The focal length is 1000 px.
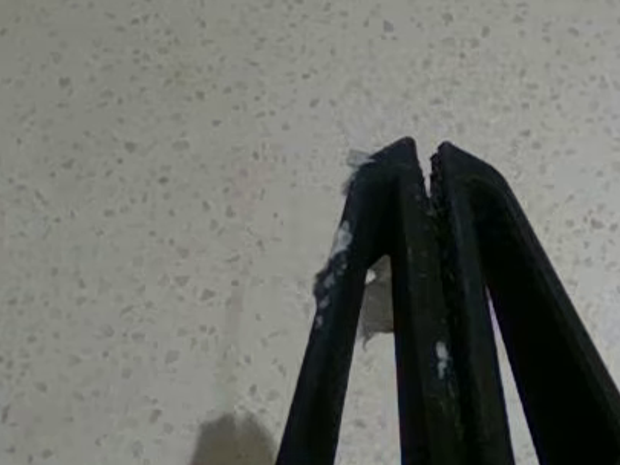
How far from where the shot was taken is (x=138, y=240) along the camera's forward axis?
1.017 ft

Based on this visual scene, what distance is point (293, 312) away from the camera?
0.296 metres

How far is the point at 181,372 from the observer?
290 mm

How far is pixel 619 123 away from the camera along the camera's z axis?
0.324 meters

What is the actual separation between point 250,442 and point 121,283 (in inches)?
2.53

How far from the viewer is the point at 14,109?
0.334 meters

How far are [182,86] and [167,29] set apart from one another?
0.085 ft

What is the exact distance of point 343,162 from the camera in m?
0.319

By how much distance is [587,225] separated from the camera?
307 mm

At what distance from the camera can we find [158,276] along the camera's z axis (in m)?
0.304

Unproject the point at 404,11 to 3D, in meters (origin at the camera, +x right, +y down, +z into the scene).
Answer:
(0.033, -0.079, 0.348)

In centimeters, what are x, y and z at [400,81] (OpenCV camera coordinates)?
(3.0, -5.2, 33.4)

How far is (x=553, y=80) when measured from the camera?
33.3 cm

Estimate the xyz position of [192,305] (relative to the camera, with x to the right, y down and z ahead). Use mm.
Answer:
(-36, 21, 299)
